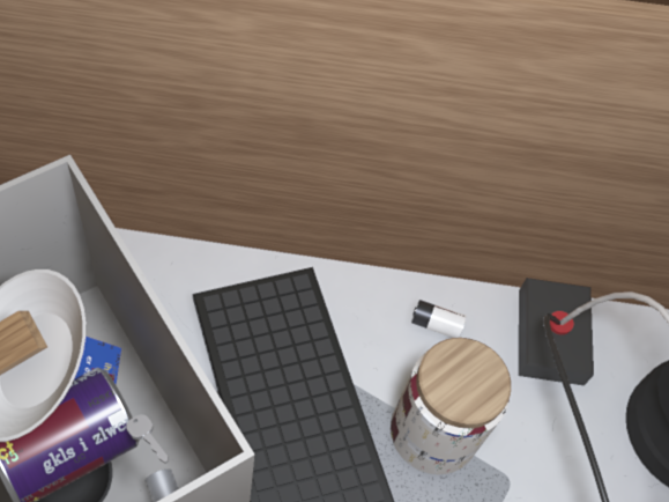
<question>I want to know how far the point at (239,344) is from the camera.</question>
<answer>Somewhere near 0.908 m.</answer>
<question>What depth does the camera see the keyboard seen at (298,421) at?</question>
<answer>About 0.877 m.</answer>
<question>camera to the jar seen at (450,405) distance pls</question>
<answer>Around 0.771 m.</answer>
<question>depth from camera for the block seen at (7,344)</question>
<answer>I'd say 0.702 m.</answer>
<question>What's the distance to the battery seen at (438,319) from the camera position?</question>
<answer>It's about 0.940 m away.</answer>
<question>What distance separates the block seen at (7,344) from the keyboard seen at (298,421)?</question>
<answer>Estimated: 0.296 m.</answer>
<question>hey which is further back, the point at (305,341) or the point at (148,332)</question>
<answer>That would be the point at (305,341).</answer>
